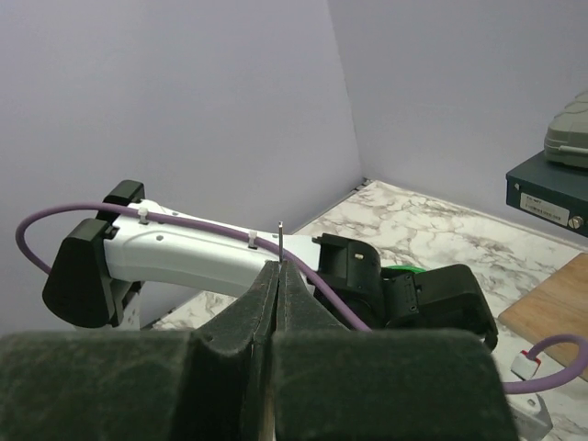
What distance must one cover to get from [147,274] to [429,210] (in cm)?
72.5

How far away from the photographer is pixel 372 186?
1.029m

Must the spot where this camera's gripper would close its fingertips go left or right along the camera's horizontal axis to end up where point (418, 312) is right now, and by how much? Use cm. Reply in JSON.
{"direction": "right", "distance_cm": 11.0}

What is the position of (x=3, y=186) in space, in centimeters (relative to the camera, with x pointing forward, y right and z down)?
(59.3, -48.8, -5.9)

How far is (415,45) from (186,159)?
52.7 cm

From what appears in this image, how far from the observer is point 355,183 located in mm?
1098

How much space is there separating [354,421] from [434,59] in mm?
811

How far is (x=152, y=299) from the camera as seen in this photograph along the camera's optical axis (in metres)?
0.830

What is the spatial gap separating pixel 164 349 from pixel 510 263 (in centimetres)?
77.1

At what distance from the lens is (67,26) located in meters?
0.573

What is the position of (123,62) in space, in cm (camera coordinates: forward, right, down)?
(63.6, -30.8, -28.4)

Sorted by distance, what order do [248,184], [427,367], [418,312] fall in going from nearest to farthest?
[427,367] → [418,312] → [248,184]

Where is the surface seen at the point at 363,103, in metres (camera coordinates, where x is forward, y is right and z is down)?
(0.939, 0.174, -0.311)

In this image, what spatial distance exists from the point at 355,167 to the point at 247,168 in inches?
14.32

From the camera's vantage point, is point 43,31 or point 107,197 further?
point 43,31

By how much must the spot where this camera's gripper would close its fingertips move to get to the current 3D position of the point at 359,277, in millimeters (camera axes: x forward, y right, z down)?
(149, 58, 25)

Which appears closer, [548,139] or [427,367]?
[427,367]

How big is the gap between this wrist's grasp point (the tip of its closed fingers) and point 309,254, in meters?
0.162

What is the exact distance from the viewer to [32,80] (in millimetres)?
569

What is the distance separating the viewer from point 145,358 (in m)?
0.032

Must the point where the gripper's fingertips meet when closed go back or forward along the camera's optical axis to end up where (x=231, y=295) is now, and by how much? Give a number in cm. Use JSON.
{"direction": "forward", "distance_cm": 16.2}

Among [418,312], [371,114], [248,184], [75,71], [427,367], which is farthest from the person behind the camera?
[371,114]

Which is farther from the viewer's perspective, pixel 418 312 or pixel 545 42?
pixel 545 42

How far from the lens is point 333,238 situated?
33.1 cm

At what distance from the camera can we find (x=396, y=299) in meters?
0.325

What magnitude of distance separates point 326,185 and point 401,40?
415mm

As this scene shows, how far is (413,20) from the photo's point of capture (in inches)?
27.63
